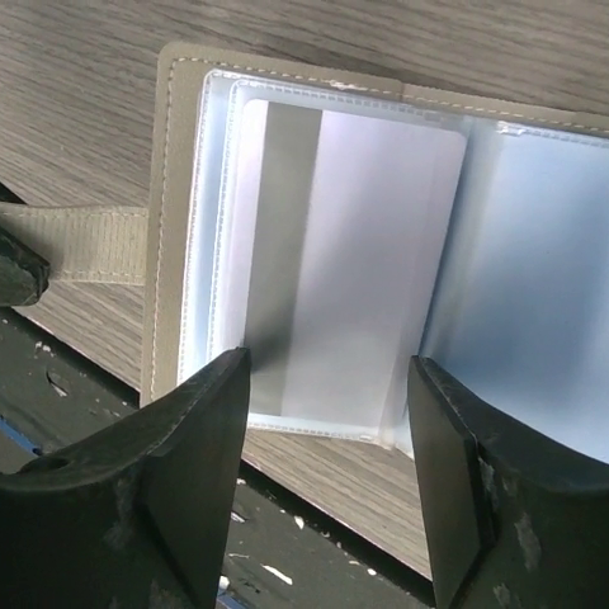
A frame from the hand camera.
distance left right from fingers to the holder at [605, 292]? (Unit: millimetres)
right: 65
From the fingertips, how far forward (along the gripper axis) is the pale card at [364, 267]? (Unit: millimetres) Leave out the unit.
14
Tell me the distance from the viewpoint to the holder at [605, 292]. (Unit: millimetres) Leave out the unit.
125
Sideways adjustment for the pale card at [364, 267]? (Unit: millimetres)
right: 11
